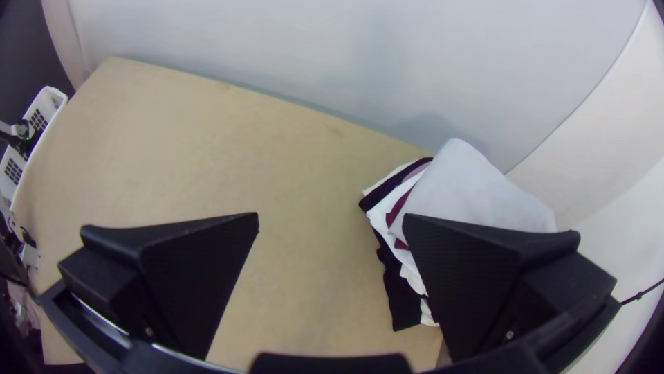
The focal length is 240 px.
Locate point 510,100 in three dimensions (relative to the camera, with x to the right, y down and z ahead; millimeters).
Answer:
(431, -140, 444)

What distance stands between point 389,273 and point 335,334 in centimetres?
14.2

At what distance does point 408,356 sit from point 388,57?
586 mm

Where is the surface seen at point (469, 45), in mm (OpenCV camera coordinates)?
(275, -227, 378)

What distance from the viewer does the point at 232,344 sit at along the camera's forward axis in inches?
10.34

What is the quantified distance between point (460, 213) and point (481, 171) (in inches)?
3.22

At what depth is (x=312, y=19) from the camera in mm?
417

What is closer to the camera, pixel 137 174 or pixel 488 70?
pixel 137 174

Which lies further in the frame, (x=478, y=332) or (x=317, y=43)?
(x=317, y=43)

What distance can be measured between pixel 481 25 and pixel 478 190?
0.314 meters

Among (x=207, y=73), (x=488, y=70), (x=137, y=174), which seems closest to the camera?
(x=137, y=174)

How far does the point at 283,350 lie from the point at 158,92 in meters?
0.641

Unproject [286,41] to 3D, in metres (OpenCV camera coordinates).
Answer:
(-0.103, -0.257, 0.472)

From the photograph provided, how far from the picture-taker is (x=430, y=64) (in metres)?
0.443

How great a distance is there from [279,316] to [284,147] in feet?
1.053

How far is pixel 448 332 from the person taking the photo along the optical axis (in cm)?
6.1

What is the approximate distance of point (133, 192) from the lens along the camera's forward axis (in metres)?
0.345

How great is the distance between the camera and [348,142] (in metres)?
0.518

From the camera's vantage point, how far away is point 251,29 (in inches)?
17.92

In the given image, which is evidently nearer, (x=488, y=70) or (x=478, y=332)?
(x=478, y=332)

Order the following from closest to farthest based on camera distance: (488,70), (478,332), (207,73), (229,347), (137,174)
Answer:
(478,332)
(229,347)
(137,174)
(488,70)
(207,73)

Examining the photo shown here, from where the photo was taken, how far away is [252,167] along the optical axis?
1.434 feet

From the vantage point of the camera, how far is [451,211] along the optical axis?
279 mm
